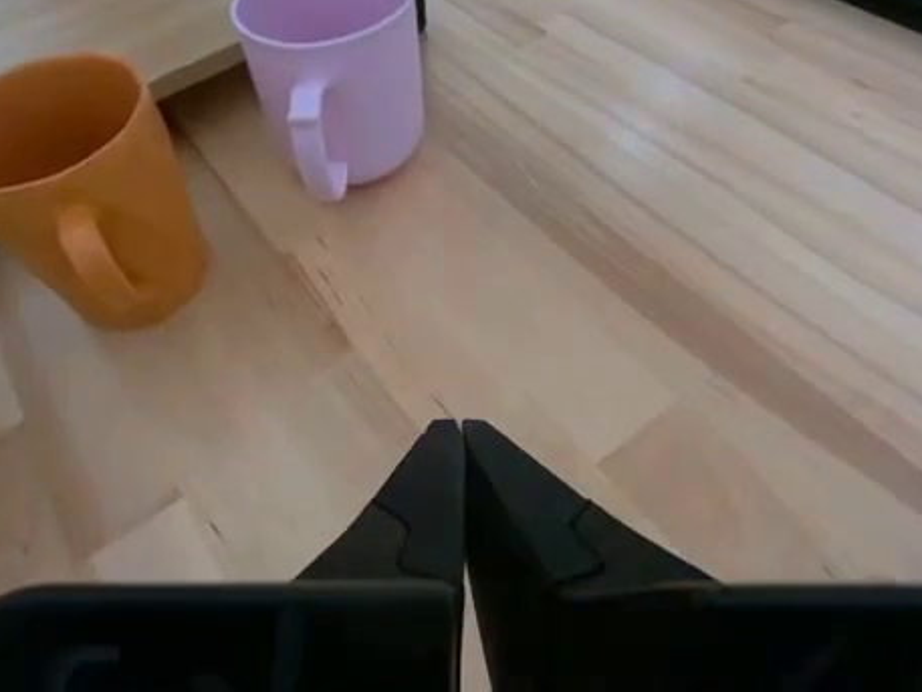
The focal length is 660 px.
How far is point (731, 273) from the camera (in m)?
0.300
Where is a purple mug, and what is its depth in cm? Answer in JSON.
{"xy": [335, 67], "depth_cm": 28.9}
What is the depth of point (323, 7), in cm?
33.7
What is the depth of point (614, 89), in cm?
38.6
